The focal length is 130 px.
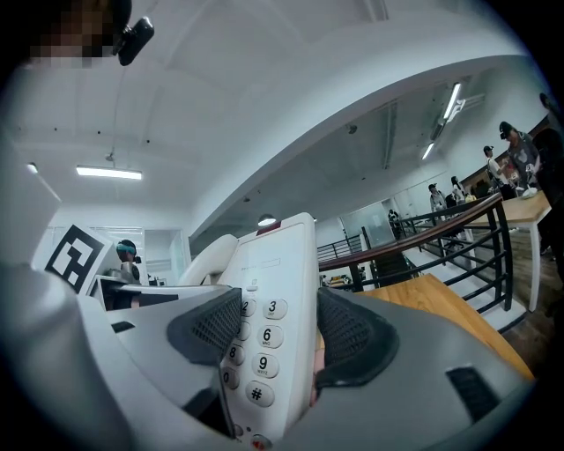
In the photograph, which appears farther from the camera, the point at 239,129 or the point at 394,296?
the point at 239,129

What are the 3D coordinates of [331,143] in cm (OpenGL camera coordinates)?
(138.5, 214.6, -311.4)

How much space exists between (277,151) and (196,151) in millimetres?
2359

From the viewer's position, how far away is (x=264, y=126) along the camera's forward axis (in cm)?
154.7

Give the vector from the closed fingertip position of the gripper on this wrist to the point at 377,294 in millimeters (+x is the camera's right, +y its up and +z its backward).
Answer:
(586, -370, -524)

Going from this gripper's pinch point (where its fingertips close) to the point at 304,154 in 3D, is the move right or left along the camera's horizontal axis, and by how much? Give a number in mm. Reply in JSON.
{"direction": "right", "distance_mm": 669}

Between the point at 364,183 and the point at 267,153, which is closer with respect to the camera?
the point at 267,153

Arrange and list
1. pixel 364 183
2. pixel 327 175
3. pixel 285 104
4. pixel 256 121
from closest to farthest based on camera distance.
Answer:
pixel 285 104 → pixel 256 121 → pixel 327 175 → pixel 364 183

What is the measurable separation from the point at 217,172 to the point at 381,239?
7417 millimetres

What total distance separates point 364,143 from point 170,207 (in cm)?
584.4

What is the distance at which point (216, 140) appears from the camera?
2427 millimetres

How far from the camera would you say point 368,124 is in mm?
2589

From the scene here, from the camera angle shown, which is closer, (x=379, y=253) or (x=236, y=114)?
(x=379, y=253)

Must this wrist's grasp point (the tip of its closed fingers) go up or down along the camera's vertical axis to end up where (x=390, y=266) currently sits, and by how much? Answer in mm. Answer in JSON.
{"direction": "down", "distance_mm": 1691}

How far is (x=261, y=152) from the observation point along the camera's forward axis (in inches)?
60.33

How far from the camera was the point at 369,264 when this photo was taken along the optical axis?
12.769ft

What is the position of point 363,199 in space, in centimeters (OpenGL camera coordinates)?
(407.0, 116.4, -582.0)

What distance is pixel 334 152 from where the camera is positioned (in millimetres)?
3521

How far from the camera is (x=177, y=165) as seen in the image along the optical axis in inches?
103.15

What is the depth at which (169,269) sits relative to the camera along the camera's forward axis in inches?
158.17

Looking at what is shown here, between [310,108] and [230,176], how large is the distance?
1.463 meters

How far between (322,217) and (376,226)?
301.4 centimetres

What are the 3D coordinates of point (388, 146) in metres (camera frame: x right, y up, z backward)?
(3.595, 2.552, -3.337)

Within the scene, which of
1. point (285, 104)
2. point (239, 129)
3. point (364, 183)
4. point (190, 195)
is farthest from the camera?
point (364, 183)

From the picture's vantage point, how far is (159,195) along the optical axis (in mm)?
2823

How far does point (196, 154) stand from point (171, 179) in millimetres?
1098

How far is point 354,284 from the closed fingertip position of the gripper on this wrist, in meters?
1.047
